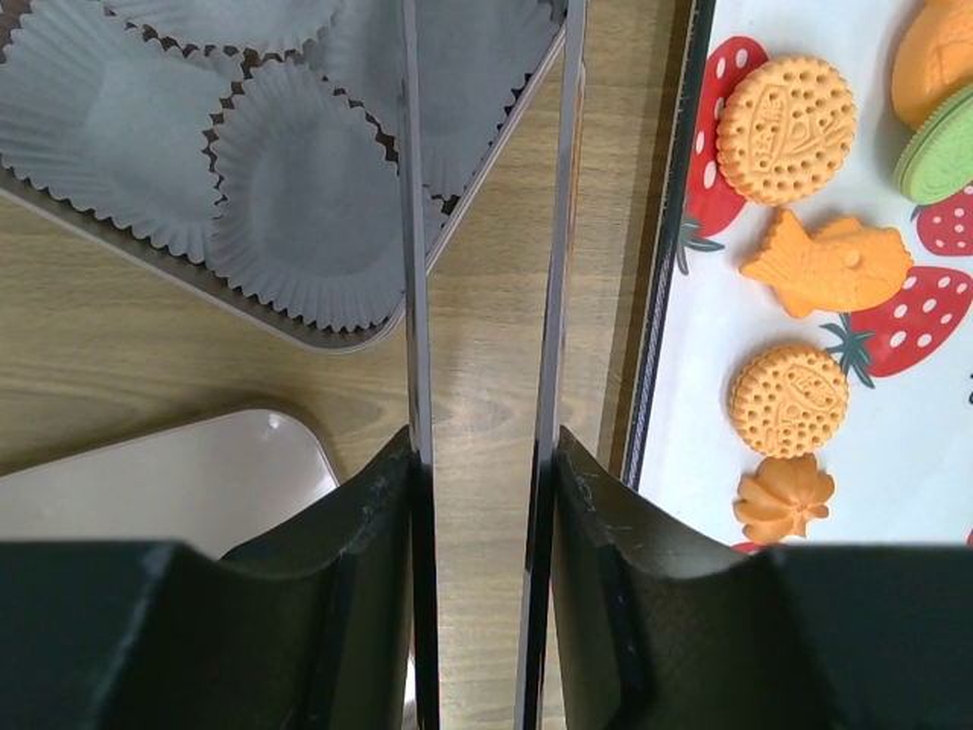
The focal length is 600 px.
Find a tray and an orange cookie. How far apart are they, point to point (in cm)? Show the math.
Tray: pixel (897, 460), depth: about 26.6 cm
Orange cookie: pixel (785, 133), depth: about 20.2 cm
Gap in the image plane: about 14.8 cm
Depth gap = 26.6 - 20.2 = 6.4 cm
Distance = sqrt(gap in the image plane^2 + depth gap^2) = sqrt(14.8^2 + 6.4^2) = 16.1 cm
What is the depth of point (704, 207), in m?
0.217
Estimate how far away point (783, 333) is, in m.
0.238
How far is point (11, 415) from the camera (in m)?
0.220
